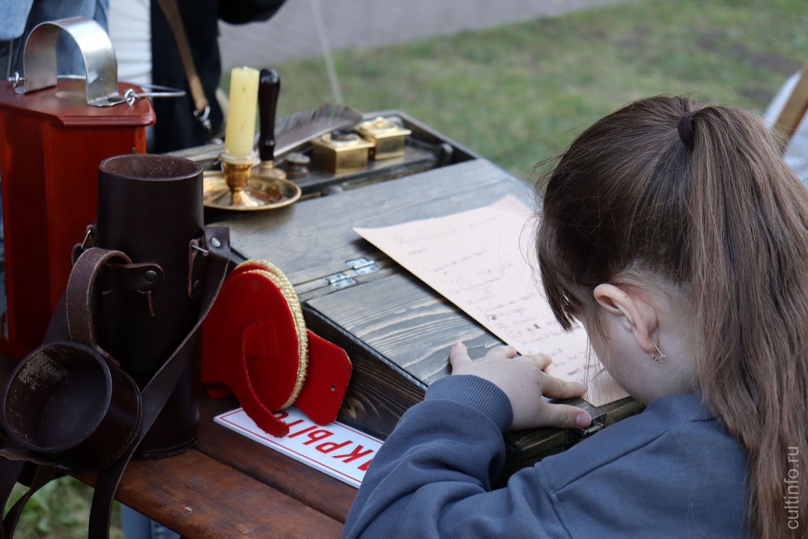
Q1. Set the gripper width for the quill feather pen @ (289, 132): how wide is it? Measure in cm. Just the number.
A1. 4

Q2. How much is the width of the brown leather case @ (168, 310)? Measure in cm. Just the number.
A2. 9

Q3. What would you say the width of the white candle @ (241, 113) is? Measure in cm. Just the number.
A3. 3

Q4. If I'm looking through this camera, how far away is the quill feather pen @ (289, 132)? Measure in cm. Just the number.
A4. 148

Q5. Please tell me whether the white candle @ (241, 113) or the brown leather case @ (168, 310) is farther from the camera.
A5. white candle

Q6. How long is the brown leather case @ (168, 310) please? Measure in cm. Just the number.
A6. 26

